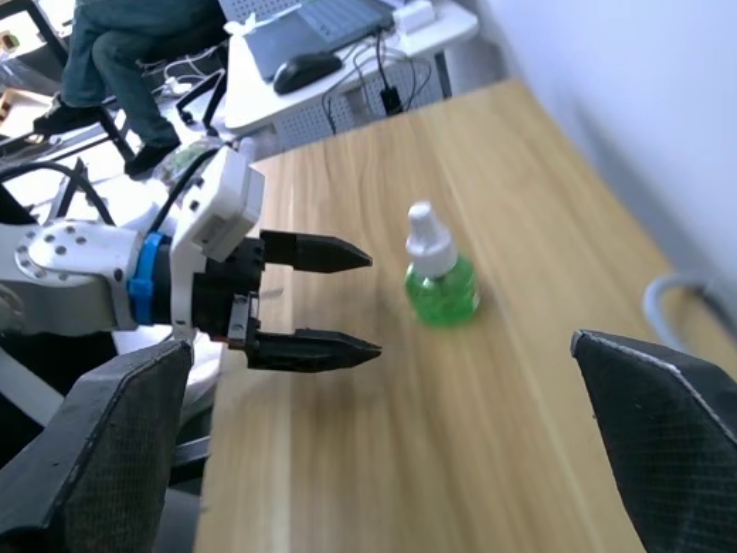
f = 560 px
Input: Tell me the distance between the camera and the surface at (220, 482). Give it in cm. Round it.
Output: 32 cm
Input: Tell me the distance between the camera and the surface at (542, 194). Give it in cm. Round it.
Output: 44 cm
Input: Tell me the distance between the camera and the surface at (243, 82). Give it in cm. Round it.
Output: 95 cm
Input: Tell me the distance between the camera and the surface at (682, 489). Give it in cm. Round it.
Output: 7 cm
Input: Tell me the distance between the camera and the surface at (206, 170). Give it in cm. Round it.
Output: 28 cm
